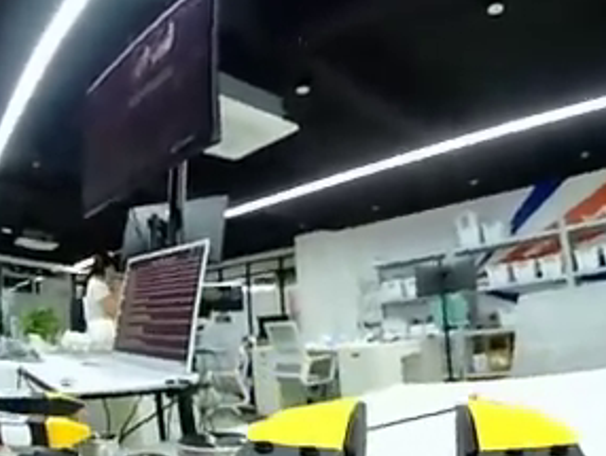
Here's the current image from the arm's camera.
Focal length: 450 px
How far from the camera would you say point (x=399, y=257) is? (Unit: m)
Somewhere near 5.72m.

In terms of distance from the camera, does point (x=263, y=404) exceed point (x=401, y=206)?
Nope.

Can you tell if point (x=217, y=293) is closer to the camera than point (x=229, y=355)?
Nope.

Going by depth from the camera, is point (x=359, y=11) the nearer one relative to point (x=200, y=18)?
Nope.

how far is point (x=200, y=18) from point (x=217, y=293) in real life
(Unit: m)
roughly 4.70m

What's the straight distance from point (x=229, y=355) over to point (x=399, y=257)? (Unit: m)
I'd say 3.38m.

